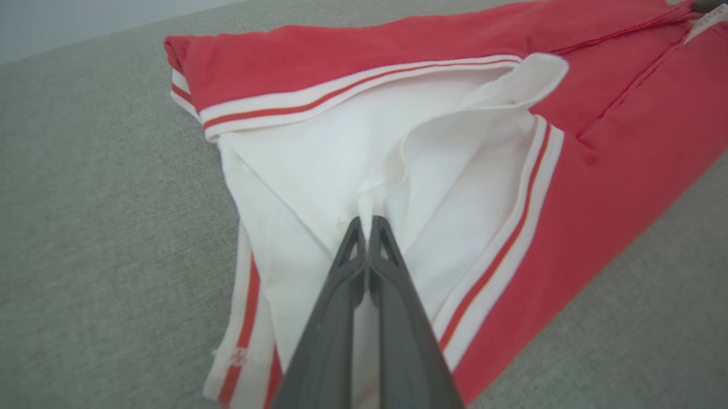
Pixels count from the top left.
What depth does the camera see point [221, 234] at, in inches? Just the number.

4.1

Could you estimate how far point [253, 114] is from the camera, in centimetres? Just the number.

12.1

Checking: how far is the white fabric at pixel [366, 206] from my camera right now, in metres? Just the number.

0.101

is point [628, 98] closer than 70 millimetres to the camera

no

